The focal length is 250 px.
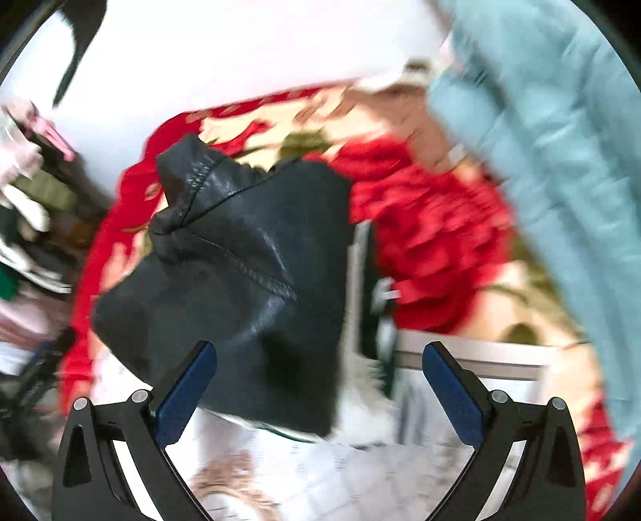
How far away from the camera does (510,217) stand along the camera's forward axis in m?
0.338

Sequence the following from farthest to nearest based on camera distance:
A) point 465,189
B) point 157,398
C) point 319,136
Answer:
1. point 319,136
2. point 465,189
3. point 157,398

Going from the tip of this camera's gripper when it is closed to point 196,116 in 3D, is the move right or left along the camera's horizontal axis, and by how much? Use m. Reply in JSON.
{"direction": "left", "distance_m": 0.471}

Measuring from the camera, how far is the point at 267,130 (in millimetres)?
581

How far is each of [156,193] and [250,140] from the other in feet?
0.994

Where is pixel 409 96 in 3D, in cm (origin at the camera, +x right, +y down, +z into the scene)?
(24.9, -49.2, 49.9)

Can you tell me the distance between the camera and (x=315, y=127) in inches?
21.21

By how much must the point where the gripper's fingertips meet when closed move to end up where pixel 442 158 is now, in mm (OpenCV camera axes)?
(256, -280, 284)

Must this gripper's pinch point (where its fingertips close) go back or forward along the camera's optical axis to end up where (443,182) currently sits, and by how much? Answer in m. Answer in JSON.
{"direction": "forward", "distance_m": 0.259}

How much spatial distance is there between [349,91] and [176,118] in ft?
2.274

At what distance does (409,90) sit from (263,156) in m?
0.457

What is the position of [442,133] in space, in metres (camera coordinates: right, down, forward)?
(0.286, -0.327, 0.436)

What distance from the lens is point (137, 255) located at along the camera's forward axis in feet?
1.554

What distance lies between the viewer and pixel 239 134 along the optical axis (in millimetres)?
601

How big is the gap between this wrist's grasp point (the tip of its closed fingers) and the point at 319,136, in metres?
0.540

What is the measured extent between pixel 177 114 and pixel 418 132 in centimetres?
92.7

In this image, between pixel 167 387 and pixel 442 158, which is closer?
pixel 167 387

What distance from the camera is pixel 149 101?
63.1 cm

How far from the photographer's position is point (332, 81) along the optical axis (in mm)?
655

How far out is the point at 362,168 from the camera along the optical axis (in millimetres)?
432

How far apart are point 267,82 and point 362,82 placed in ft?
1.111

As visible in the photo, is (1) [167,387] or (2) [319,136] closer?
(1) [167,387]

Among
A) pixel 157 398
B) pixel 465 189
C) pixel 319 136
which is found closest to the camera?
pixel 157 398

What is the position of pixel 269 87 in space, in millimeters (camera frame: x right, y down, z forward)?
(-176, -686, 677)

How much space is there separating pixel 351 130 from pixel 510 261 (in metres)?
0.443

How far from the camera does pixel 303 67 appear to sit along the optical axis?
0.606 m

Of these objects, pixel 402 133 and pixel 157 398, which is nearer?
pixel 157 398
